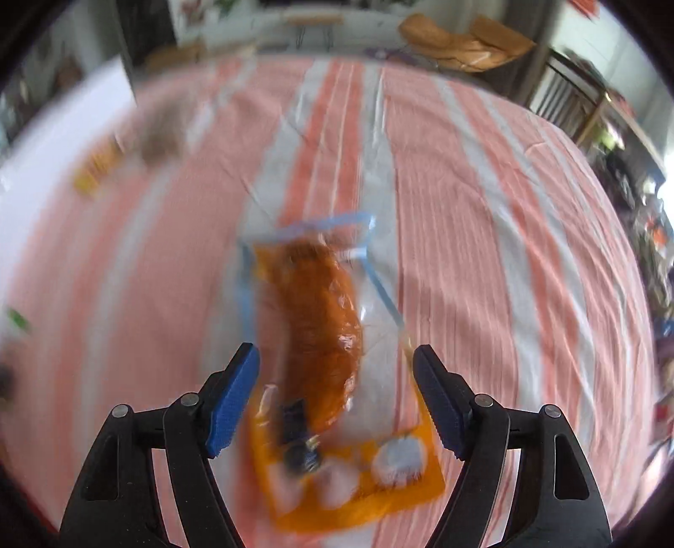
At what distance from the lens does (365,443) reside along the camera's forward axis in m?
0.111

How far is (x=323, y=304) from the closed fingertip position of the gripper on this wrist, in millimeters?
24

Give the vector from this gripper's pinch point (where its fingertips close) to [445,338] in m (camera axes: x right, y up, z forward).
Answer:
(0.061, 0.003, 0.005)

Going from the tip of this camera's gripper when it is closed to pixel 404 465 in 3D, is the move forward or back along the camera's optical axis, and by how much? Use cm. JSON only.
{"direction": "back", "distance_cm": 2.3}

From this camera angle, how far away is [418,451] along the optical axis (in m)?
0.109

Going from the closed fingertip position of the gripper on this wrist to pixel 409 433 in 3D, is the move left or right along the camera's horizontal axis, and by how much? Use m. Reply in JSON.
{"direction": "right", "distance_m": 0.037}

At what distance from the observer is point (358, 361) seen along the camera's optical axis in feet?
0.407

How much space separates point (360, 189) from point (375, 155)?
0.139 feet

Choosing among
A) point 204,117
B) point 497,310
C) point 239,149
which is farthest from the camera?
point 204,117

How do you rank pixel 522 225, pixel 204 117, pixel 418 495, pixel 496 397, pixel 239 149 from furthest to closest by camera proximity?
pixel 204 117
pixel 239 149
pixel 522 225
pixel 496 397
pixel 418 495

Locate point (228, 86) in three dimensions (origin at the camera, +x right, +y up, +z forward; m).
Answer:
(-0.141, 0.257, 0.255)

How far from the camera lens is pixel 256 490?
0.320ft

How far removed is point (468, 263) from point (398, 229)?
0.051 metres

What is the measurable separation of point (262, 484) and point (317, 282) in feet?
0.374

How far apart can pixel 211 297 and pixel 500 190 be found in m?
0.238

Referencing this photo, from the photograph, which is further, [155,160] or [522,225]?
[155,160]

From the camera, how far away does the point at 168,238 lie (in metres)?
0.157

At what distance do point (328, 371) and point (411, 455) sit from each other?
0.213ft

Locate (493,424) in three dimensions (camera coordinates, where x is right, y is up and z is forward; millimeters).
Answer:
(45, -41, 55)

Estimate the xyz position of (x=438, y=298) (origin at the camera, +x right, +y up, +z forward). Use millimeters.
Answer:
(61, -11, 144)

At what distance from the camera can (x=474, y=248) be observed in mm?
159

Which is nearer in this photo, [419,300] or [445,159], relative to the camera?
[419,300]

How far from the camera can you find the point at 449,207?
0.173 metres

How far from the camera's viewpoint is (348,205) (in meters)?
0.170

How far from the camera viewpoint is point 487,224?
0.551 feet

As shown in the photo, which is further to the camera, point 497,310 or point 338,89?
point 338,89

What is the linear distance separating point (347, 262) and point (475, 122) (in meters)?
0.249
